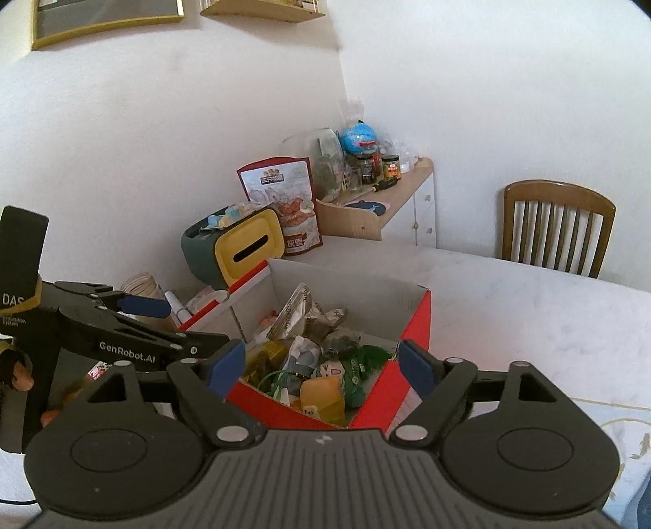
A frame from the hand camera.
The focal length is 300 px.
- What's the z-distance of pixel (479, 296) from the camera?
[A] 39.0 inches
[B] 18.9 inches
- B
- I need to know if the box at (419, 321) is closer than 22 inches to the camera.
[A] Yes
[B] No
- A
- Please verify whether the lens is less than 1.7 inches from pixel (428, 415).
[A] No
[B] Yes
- A
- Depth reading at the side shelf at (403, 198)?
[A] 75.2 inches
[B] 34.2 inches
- B
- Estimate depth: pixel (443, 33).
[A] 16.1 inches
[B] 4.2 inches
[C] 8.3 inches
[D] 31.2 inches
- D
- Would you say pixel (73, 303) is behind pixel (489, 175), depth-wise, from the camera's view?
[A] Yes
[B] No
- B
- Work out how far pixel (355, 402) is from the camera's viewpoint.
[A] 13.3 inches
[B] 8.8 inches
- A
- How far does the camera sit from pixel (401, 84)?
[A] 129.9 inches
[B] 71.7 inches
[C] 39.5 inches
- C
